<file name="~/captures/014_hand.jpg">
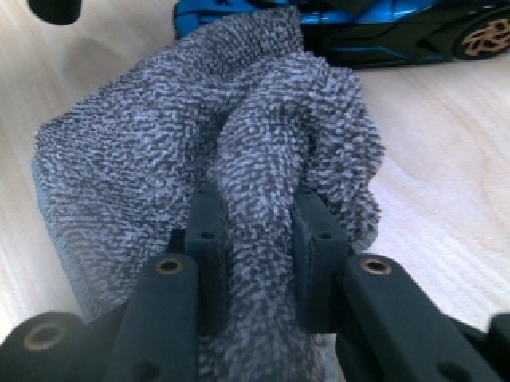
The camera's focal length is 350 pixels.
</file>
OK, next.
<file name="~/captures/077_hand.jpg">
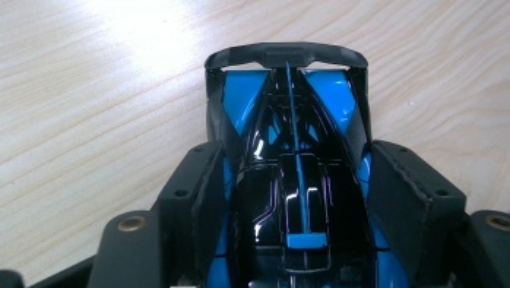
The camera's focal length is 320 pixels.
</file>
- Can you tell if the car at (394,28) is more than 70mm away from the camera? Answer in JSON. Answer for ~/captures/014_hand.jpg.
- {"result": true}
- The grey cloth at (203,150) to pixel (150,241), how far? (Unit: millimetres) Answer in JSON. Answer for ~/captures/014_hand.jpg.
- {"result_mm": 31}
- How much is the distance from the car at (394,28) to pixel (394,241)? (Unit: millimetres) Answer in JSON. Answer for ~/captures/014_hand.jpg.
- {"result_mm": 75}
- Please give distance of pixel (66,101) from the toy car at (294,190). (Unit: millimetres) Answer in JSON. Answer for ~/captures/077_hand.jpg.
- {"result_mm": 139}
